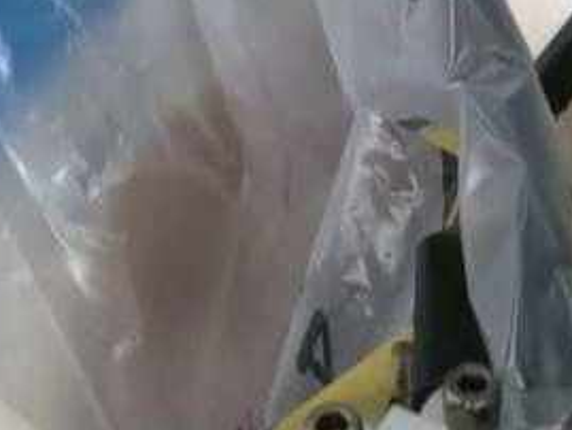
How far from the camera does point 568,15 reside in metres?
0.484

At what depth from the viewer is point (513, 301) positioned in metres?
0.088

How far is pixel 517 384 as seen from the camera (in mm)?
86

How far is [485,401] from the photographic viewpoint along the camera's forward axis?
0.084 meters

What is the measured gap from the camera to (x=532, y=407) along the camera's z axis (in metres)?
0.085

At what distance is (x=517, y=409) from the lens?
86 mm
